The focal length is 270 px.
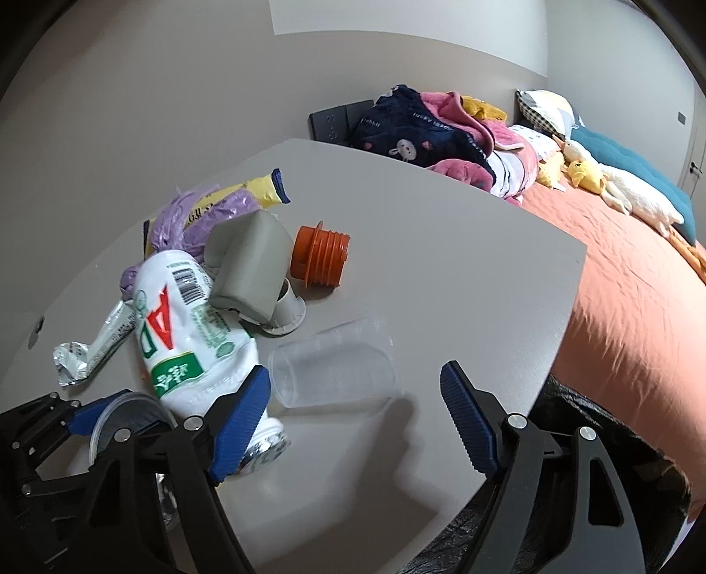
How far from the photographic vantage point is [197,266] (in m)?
0.153

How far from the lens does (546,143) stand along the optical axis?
0.905 metres

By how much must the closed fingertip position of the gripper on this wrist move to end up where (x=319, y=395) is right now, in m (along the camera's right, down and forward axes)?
(-0.019, 0.013, 0.002)

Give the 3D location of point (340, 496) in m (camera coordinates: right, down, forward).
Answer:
(-0.007, 0.092, 0.101)

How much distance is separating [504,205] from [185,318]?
0.286 metres

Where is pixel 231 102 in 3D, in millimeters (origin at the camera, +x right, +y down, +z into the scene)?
(-196, -309, 315)

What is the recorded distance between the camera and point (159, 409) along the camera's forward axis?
3.93 inches

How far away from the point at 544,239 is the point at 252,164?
0.408 meters

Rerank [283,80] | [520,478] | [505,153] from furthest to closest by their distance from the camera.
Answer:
[505,153]
[283,80]
[520,478]

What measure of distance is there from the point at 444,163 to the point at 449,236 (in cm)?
21.9

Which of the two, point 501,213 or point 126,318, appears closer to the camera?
point 126,318

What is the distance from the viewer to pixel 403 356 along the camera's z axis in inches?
5.74

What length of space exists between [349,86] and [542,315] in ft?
1.812

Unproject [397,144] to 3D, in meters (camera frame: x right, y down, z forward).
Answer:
(0.076, -0.272, 0.424)

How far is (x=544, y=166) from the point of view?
0.816 m

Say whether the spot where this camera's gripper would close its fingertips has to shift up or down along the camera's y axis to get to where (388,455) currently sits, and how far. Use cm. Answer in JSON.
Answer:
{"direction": "down", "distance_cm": 3.8}

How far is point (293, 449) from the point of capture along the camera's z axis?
0.117 m

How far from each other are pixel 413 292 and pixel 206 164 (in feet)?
1.291

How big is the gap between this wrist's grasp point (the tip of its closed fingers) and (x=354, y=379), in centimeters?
0.7

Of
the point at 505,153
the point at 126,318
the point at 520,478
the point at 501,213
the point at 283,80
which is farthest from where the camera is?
the point at 505,153

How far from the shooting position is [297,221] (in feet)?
0.789

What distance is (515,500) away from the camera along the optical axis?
1.54 inches

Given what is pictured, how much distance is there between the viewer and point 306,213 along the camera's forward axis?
0.811 feet

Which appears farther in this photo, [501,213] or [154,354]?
[501,213]

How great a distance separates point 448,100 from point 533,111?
1.181 meters

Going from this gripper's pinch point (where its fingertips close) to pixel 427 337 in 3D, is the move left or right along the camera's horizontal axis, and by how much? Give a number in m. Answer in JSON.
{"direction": "right", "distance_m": 0.041}

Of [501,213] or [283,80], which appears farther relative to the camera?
[283,80]
